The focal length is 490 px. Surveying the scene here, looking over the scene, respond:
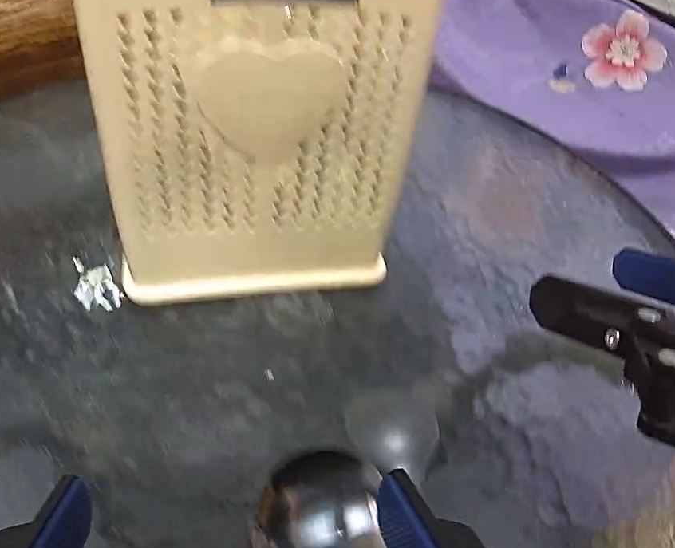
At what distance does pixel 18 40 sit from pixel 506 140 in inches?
27.65

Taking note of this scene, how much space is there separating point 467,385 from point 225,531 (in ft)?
0.412

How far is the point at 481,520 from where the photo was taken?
163 mm

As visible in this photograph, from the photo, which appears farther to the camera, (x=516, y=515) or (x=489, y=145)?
(x=489, y=145)

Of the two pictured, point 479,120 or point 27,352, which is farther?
point 479,120

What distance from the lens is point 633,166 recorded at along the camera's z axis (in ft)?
2.019

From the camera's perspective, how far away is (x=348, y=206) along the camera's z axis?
0.741 ft

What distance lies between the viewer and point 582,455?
0.194 metres

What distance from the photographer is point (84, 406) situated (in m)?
0.173

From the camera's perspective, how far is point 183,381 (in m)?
0.192

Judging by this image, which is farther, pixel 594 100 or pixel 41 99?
pixel 594 100

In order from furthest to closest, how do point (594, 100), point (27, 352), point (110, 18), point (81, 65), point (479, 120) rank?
point (594, 100), point (81, 65), point (479, 120), point (27, 352), point (110, 18)

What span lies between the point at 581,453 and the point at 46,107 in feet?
1.860

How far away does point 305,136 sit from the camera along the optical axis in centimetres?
19.4

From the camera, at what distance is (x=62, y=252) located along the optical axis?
251 mm

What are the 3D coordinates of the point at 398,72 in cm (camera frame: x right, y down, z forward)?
(2.8, -8.2, 18.8)

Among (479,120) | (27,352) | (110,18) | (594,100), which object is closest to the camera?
(110,18)

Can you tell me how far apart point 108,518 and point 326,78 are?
18.1 centimetres

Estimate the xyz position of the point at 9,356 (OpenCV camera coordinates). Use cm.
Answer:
(-15.0, 3.4, 18.6)

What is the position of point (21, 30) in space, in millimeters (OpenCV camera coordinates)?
(-453, -404, 576)

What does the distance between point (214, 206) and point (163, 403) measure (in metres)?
0.086

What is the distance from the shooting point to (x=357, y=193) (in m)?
0.224

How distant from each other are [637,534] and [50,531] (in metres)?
0.220
